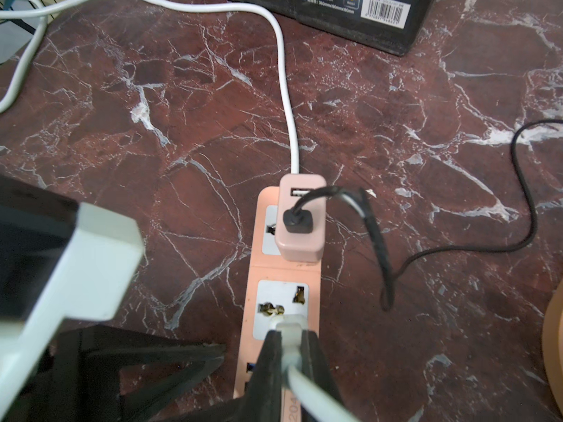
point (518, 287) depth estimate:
164 millimeters.
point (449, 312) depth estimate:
166 millimeters.
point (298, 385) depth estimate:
70 millimeters.
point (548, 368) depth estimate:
146 millimeters.
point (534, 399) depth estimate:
145 millimeters.
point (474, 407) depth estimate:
148 millimeters.
